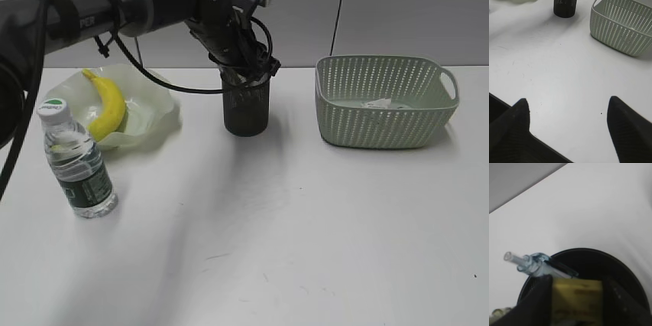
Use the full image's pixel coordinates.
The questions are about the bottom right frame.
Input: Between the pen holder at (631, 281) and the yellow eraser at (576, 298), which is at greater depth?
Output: The pen holder
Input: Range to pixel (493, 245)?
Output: 25.8 centimetres
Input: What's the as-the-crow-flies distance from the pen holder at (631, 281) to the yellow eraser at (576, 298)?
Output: 4.4 centimetres
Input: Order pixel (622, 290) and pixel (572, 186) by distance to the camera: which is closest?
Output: Pixel (622, 290)
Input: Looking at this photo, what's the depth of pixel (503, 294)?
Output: 23.6 centimetres
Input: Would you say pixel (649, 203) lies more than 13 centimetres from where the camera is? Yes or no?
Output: Yes
